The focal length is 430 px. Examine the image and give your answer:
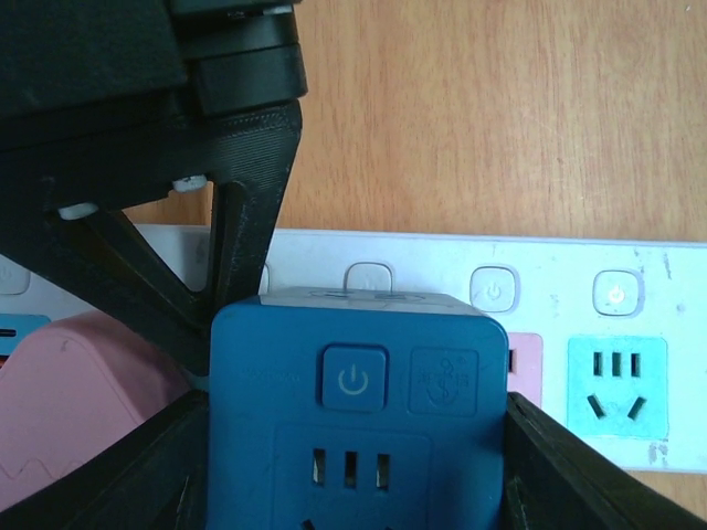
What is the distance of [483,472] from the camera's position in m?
0.08

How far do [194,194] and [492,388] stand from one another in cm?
14.3

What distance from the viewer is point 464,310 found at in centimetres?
9.0

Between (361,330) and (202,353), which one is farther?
(202,353)

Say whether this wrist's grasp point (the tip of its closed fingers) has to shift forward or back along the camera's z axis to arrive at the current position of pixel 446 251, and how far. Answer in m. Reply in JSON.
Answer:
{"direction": "forward", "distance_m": 0.051}

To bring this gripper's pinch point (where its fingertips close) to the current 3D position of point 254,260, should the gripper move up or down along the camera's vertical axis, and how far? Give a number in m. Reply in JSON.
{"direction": "up", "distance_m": 0.034}

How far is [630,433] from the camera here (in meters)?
0.14

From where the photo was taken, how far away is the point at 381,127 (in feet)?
0.58

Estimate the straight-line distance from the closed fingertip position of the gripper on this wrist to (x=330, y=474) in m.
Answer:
0.01

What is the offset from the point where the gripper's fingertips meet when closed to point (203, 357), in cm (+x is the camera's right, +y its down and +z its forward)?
(-4.2, -0.7, 2.5)

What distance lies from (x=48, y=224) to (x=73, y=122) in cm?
2.1

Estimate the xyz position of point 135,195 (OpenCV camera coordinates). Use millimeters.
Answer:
(-42, -13, 84)

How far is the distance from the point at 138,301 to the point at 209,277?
34mm

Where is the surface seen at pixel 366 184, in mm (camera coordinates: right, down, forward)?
(7, -32, 178)

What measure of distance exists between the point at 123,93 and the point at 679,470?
0.19 meters

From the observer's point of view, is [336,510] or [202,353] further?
[202,353]

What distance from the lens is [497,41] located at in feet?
0.59

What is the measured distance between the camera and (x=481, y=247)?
14.6 centimetres

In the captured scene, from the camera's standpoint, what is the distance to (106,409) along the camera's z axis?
11.5 centimetres

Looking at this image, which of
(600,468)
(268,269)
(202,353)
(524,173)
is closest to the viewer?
(600,468)

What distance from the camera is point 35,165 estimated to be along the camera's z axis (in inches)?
2.84

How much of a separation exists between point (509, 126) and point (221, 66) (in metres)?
0.14

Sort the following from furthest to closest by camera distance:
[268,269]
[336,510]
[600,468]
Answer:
1. [268,269]
2. [336,510]
3. [600,468]

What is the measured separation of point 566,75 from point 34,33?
0.609 ft

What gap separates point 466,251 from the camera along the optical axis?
0.15 meters

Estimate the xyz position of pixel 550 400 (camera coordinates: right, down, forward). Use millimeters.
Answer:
(68, 47, 145)
